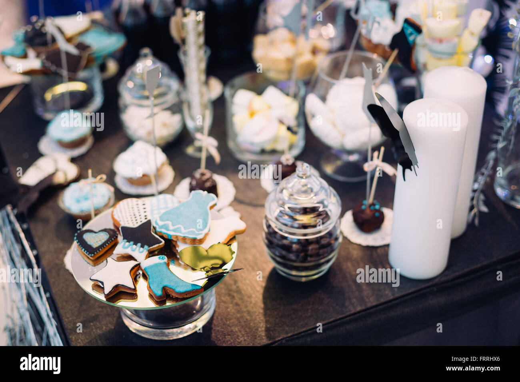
Quick one: is the white pillar candle located at (427, 188) under 9 centimeters wide?
=> Yes
distance the decorative skewer located at (151, 90) and the glass jar with lid located at (302, 226)
Use a full sentence.
=> As the crow flies, the decorative skewer located at (151, 90) to the glass jar with lid located at (302, 226) is 22.4 centimeters.
Length of the glass jar with lid located at (302, 226) (longest side)? Use a full sentence.
=> The true length of the glass jar with lid located at (302, 226), not its pixel size, is 13.2 centimeters.
Sanity check: how long is the white pillar candle located at (427, 188) really? Use a full sentence.
=> At its longest, the white pillar candle located at (427, 188) measures roughly 19.8 centimeters.
Give your best guess for how wide the glass footed bowl located at (345, 112) is. Use a full sentence.
=> The glass footed bowl located at (345, 112) is approximately 11.8 centimeters in width.
Please, the length of the plate of cookies located at (155, 251)? Use a full sentence.
=> Based on the photo, the length of the plate of cookies located at (155, 251) is estimated at 18.9 centimeters.
